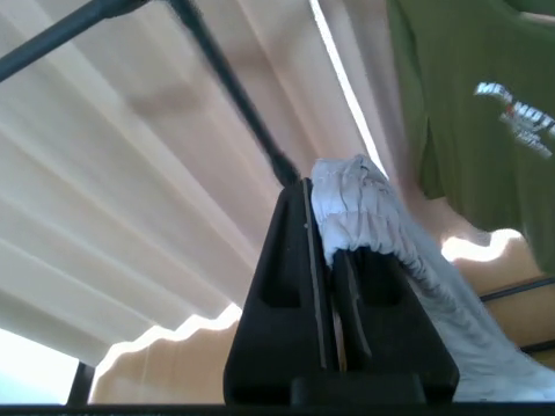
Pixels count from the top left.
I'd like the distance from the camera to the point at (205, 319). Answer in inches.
57.1 inches
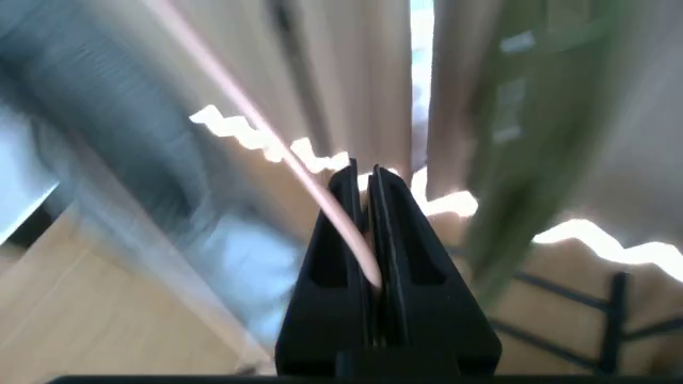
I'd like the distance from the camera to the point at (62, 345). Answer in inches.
45.0 inches
